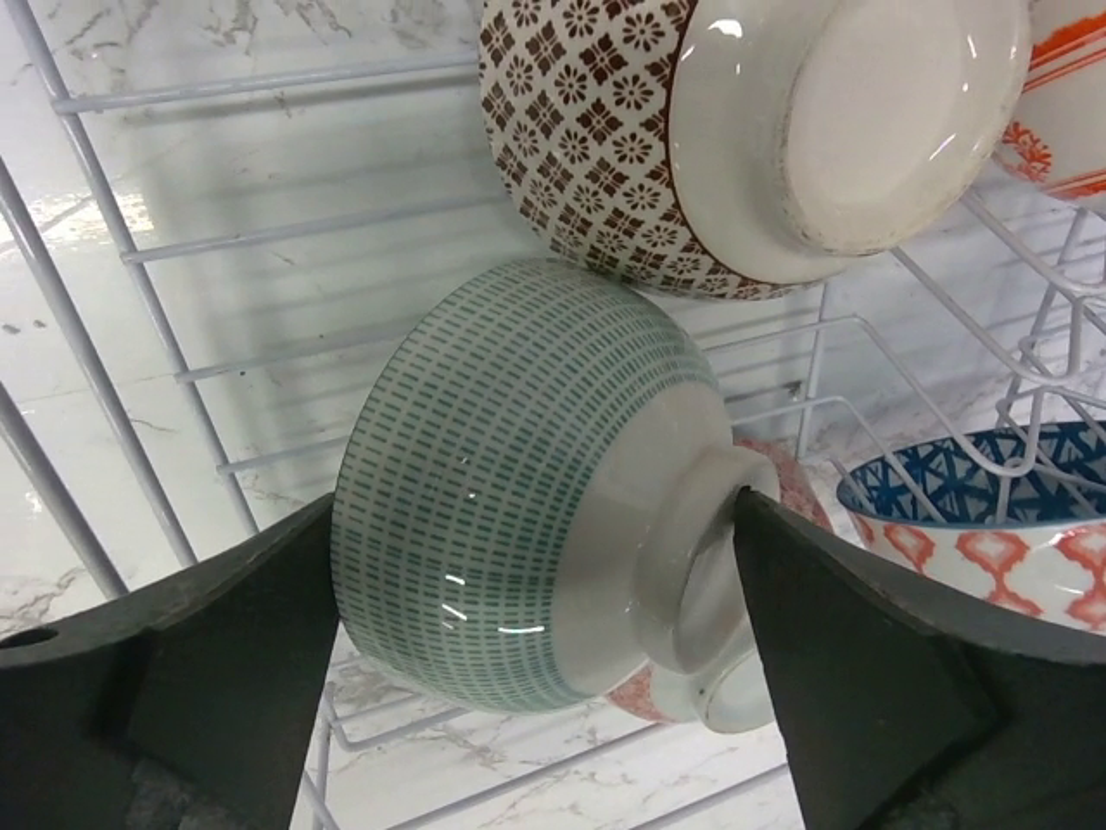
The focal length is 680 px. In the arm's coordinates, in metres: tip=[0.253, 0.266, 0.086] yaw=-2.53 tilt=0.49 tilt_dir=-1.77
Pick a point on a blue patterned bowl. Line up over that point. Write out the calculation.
Blue patterned bowl: pixel (543, 467)
Where the gripper would land: (541, 510)
Offset right in the picture ~ -0.006 m
Offset up in the picture ~ 0.024 m
Picture right, in the arm's axes = (cos(yaw), sin(yaw)) = (cos(-2.53), sin(-2.53)) = (-0.819, -0.574)
Picture up, in the arm's axes = (-sin(yaw), cos(yaw)) = (0.574, -0.819)
Move = offset right * picture right + offset up * picture up = -0.006 * (-0.819, -0.574) + 0.024 * (0.574, -0.819) = (0.019, -0.016) m
New position = tip + move = (0.253, 0.266) + (0.019, -0.016) = (0.272, 0.250) m
Length of the move = sqrt(0.019**2 + (-0.016)**2) = 0.025 m
Lined up to begin with (within 0.02 m)? 0.025 >= 0.02, so no
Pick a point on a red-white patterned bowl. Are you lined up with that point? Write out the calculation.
Red-white patterned bowl: pixel (1055, 142)
Where the gripper would land: (541, 510)
Offset right in the picture ~ 0.118 m
Offset up in the picture ~ 0.071 m
Picture right, in the arm's axes = (cos(yaw), sin(yaw)) = (cos(-2.53), sin(-2.53)) = (-0.819, -0.574)
Picture up, in the arm's axes = (-sin(yaw), cos(yaw)) = (0.574, -0.819)
Move = offset right * picture right + offset up * picture up = 0.118 * (-0.819, -0.574) + 0.071 * (0.574, -0.819) = (-0.056, -0.126) m
New position = tip + move = (0.253, 0.266) + (-0.056, -0.126) = (0.197, 0.140) m
Length of the move = sqrt((-0.056)**2 + (-0.126)**2) = 0.138 m
Lined up (within 0.02 m)? 0.138 >= 0.02, so no
